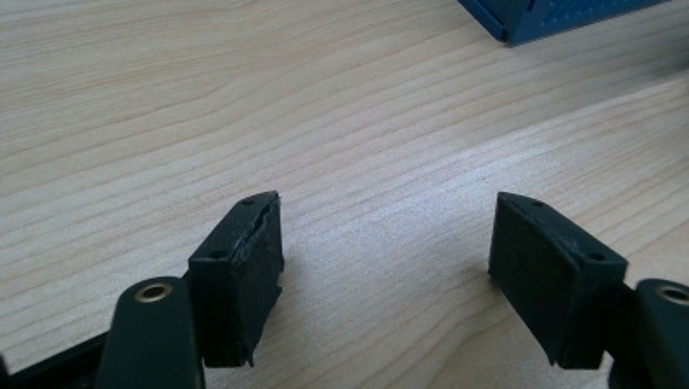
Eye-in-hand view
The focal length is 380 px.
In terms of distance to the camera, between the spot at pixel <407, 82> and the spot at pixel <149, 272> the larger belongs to the spot at pixel <407, 82>.
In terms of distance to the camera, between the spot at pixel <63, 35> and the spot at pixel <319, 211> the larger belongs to the spot at pixel <63, 35>.
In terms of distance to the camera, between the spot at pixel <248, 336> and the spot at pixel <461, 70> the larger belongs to the spot at pixel <461, 70>.
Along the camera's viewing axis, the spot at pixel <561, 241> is 7 cm out.
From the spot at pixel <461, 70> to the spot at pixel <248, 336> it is 13 cm.
